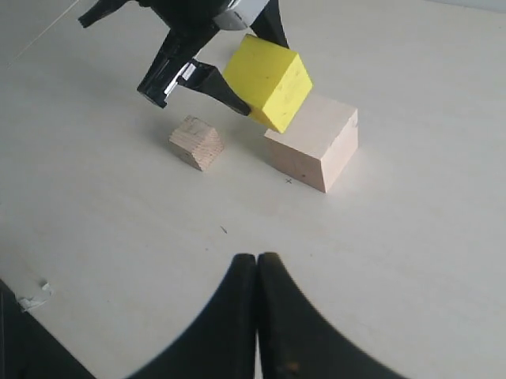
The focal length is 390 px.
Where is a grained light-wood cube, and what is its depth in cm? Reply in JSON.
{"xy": [195, 142], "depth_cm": 52.3}
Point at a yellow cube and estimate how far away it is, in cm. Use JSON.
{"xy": [267, 75], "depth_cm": 36.7}
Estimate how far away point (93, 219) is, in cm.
55.7
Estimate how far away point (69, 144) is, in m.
0.649
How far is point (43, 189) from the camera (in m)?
0.608
